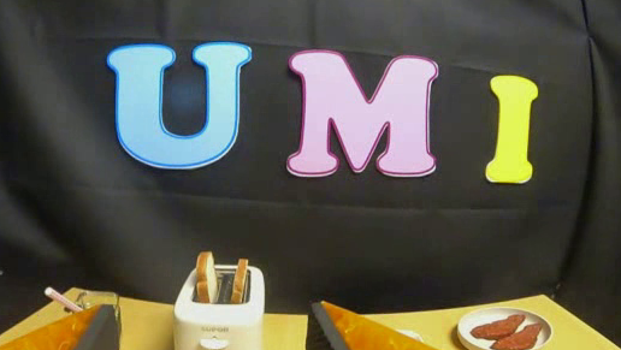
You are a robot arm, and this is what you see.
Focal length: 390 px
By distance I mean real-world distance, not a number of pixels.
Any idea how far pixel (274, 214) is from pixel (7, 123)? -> 66.4 centimeters
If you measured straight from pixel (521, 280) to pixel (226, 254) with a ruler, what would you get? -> 84.1 centimeters
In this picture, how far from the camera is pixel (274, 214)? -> 83.9 centimeters
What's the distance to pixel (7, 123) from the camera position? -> 70.0 centimeters
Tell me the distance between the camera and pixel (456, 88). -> 90.5 centimeters
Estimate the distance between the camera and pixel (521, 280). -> 100.0 centimeters
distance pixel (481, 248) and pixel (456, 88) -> 46.4 centimeters
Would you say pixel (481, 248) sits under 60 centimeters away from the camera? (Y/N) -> N
